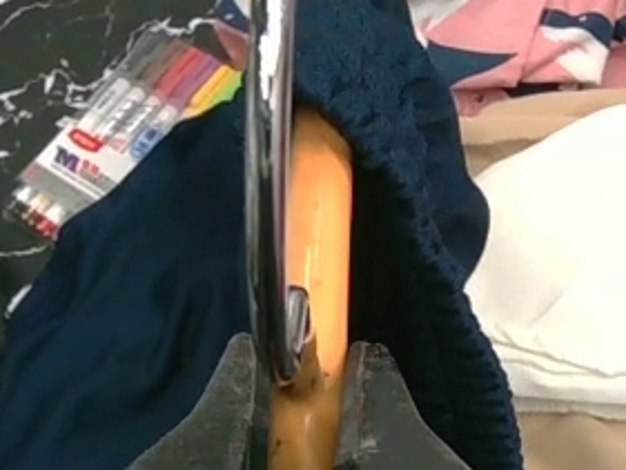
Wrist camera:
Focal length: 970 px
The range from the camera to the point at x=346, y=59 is 7 inches.
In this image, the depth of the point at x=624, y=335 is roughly 16 inches.
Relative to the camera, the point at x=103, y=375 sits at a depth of 18 inches.
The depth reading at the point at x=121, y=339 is 18 inches.
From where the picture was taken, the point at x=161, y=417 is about 18 inches away.
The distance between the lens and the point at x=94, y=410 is 18 inches.
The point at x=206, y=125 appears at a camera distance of 21 inches.
